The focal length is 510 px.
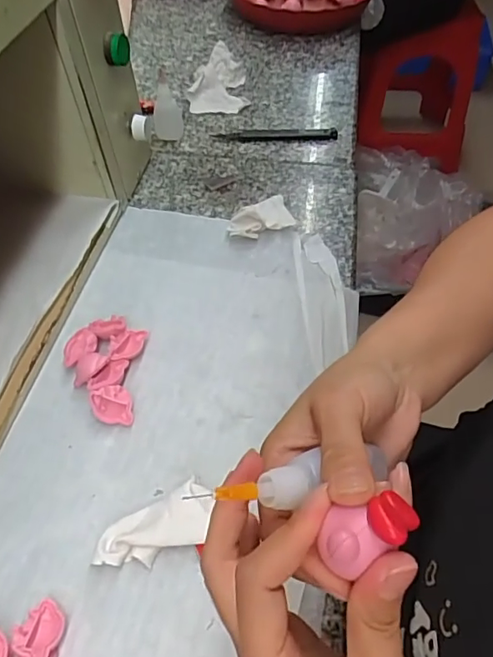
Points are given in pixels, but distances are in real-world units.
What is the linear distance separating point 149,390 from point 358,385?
24.4 cm

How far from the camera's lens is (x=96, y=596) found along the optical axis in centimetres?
34.1

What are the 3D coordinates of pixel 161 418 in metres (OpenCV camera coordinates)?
(-0.067, 0.071, 0.413)

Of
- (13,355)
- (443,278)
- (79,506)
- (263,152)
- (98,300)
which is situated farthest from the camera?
(263,152)

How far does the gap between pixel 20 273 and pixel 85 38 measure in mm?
213

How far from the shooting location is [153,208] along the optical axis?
0.570 meters

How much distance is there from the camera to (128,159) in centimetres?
56.0

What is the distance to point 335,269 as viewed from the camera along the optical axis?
0.499 meters

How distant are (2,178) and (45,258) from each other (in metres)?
0.116

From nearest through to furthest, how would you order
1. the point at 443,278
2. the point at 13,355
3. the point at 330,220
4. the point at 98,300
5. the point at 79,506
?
the point at 443,278, the point at 79,506, the point at 13,355, the point at 98,300, the point at 330,220

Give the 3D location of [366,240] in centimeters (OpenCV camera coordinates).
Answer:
(30.1, -22.1, 125.9)

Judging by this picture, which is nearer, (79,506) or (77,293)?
(79,506)

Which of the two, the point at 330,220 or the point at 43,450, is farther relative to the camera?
the point at 330,220

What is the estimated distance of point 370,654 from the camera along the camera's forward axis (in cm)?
17.1

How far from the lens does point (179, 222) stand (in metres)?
0.549

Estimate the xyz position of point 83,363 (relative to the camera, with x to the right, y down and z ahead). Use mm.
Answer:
(-134, 28, 428)

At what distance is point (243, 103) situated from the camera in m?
0.689

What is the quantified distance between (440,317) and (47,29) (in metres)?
0.368

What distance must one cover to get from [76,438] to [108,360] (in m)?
0.064

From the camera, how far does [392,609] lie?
0.170 meters

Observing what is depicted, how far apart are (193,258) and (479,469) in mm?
333

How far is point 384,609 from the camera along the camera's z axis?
170mm

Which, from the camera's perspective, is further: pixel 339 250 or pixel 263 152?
pixel 263 152
